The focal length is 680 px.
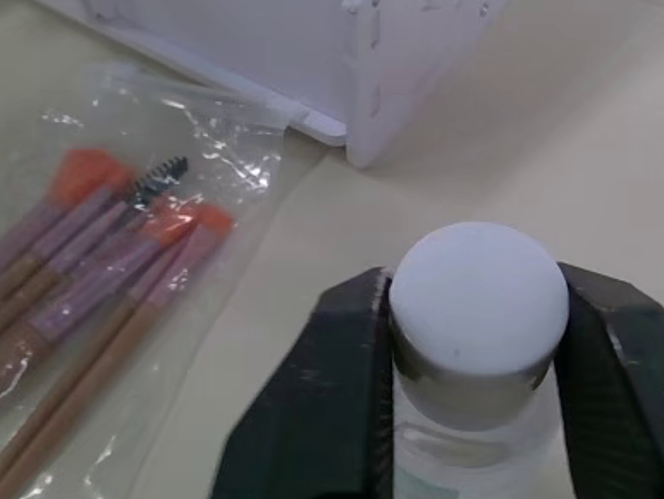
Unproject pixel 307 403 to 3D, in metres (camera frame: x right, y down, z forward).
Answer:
(-0.002, 0.015, 0.069)

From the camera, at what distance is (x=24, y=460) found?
0.588ft

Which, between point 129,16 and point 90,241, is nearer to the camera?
point 90,241

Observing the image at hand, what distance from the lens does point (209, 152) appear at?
23.3 centimetres

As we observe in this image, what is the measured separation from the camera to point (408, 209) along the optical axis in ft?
0.717

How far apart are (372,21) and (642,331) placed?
0.437ft

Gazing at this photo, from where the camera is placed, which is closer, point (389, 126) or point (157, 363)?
point (157, 363)

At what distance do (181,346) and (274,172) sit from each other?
66mm

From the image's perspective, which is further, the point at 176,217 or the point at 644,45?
the point at 644,45

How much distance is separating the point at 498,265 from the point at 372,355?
0.024m

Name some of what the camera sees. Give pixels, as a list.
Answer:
- squat clear blue-labelled bottle [475, 406]

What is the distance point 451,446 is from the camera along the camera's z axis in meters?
0.096

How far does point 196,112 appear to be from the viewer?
242 millimetres

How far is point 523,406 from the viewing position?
0.090m

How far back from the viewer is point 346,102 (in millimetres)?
208

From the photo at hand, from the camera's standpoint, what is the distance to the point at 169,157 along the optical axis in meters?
0.233

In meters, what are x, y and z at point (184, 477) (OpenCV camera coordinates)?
(-0.036, 0.057, 0.176)

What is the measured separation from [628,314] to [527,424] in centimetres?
2.7
